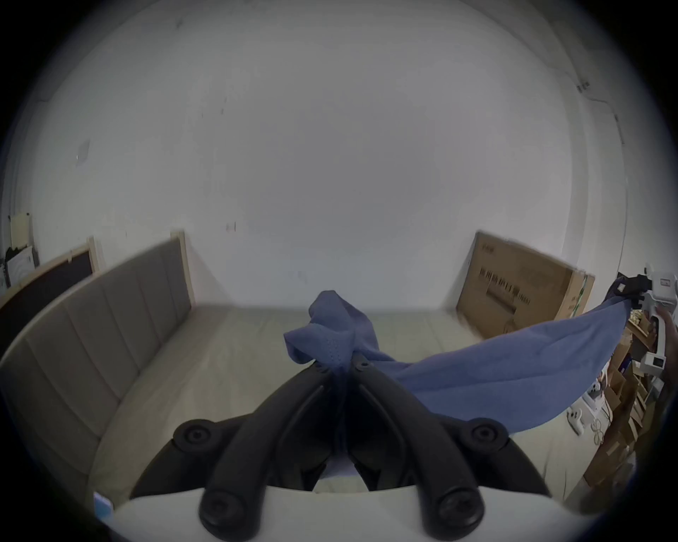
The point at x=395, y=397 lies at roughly 6.6 cm from the camera.
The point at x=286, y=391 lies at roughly 7.1 cm from the camera.
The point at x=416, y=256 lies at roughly 95.1 cm from the camera.
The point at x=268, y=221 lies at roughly 80.7 cm from the camera.
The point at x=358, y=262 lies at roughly 92.5 cm from the camera.
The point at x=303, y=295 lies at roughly 95.1 cm from the camera.
